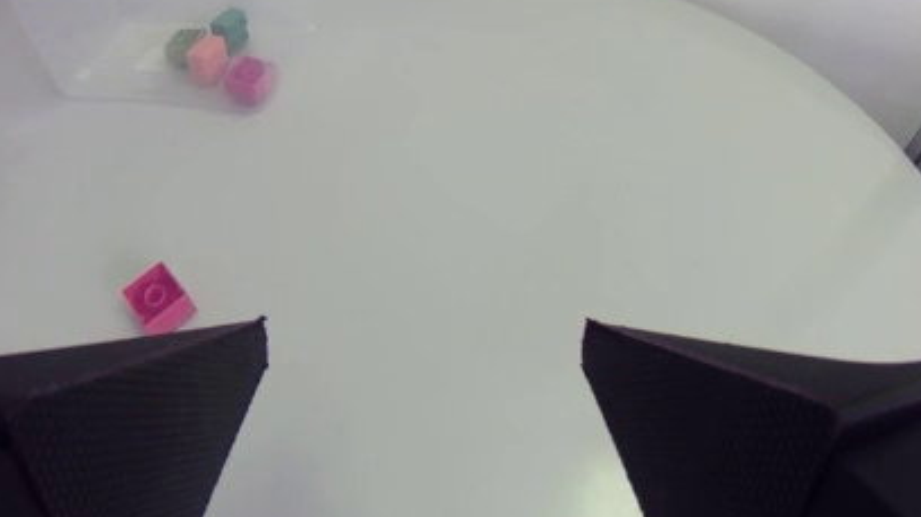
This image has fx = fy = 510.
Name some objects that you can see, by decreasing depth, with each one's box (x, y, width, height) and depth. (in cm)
pink toy block: [226, 56, 52, 50], 37.7 cm
pink toy block: [185, 34, 43, 54], 35.4 cm
green toy block: [165, 29, 40, 39], 34.5 cm
green toy block: [210, 7, 38, 49], 33.1 cm
pink toy block: [122, 262, 74, 72], 26.3 cm

